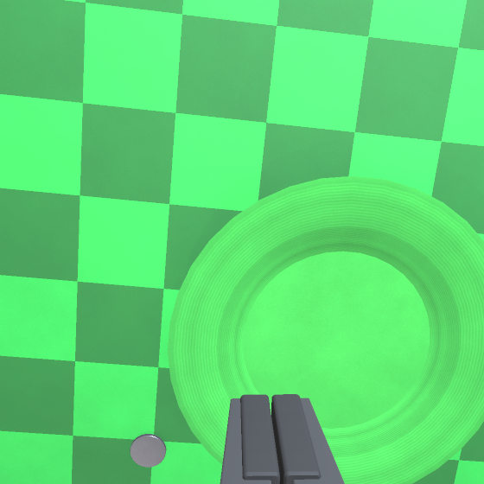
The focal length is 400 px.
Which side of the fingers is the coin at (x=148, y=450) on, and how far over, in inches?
2.4 inches left or so.

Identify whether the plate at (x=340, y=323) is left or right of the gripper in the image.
Right, judging by the image.

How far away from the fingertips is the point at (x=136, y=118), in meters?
The fingertips are 0.167 meters from the point at (x=136, y=118).

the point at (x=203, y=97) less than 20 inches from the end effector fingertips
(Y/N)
Y.

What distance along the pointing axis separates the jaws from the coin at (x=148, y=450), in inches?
Approx. 4.5 inches.

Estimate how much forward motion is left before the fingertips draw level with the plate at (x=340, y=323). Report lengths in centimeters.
Something like 11.7 centimeters.

